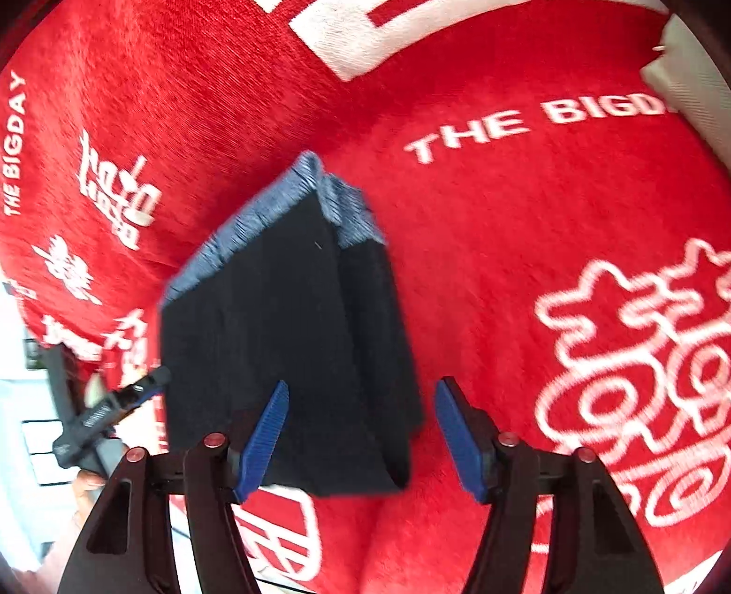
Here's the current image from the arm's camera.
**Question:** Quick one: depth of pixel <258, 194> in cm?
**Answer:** about 27.6 centimeters

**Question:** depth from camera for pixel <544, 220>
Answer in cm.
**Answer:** about 14.0 centimeters

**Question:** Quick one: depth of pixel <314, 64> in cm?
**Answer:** about 14.5 centimeters

